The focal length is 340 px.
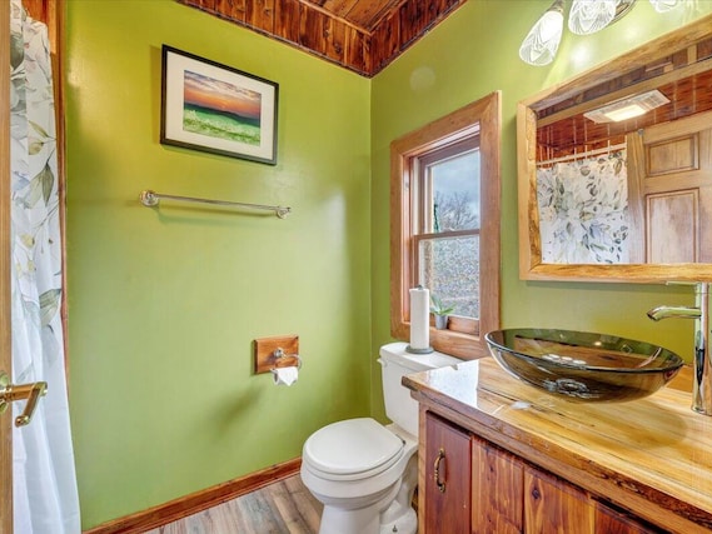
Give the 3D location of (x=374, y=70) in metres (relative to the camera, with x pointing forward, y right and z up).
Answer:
(2.09, 0.12, 1.23)

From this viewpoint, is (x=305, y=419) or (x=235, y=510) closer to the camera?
(x=235, y=510)

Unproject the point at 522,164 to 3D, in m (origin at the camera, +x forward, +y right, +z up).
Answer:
(1.24, 0.63, 0.39)

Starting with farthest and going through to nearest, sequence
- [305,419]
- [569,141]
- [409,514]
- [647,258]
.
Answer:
1. [305,419]
2. [409,514]
3. [569,141]
4. [647,258]

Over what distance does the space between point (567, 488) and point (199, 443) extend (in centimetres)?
161

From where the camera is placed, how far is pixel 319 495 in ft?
4.08

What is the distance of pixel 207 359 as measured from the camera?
1659mm

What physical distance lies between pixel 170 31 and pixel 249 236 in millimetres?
988

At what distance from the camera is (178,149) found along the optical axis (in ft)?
5.22

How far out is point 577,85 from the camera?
107cm

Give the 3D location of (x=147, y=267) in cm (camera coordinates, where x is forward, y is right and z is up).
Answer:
(154, -93, 0)

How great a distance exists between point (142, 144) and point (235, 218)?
491 millimetres

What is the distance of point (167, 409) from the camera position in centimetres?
158

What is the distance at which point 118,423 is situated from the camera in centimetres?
149

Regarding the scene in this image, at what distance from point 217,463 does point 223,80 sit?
6.16 ft

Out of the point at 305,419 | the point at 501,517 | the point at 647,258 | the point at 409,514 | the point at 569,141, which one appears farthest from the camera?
the point at 305,419

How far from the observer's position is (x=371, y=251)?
2134 mm

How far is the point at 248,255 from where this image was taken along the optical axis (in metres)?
1.75

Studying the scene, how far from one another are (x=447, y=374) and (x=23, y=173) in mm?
1443

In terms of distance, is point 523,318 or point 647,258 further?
point 523,318

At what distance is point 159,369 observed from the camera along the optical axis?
1565 millimetres

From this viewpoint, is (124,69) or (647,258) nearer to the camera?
(647,258)

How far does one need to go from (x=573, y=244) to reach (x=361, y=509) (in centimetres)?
124
